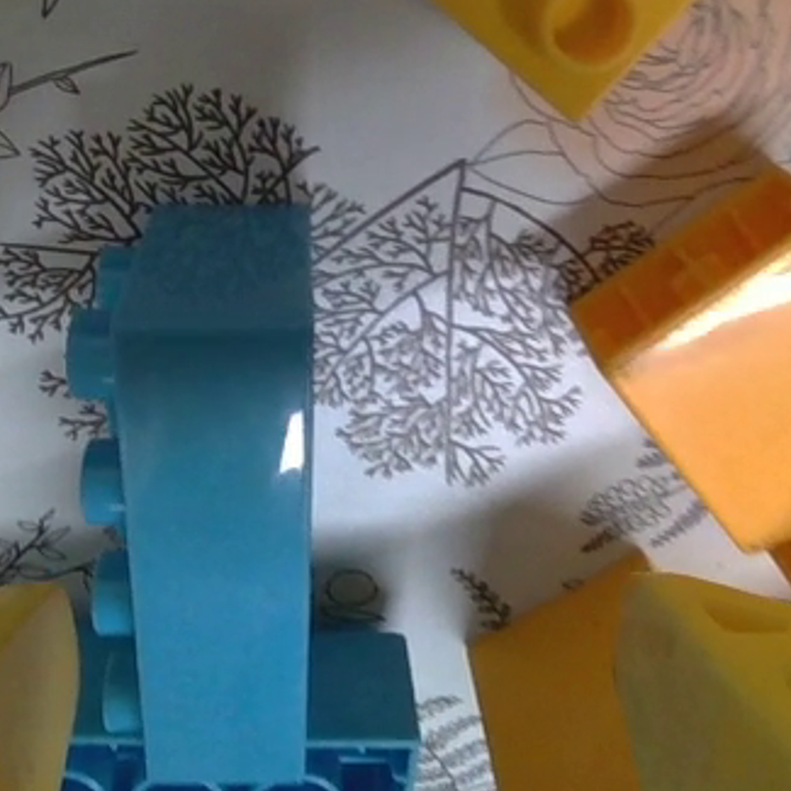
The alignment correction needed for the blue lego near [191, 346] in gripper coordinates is 0.014 metres left and 0.028 metres up.
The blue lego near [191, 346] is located 0.032 metres from the end effector's fingertips.
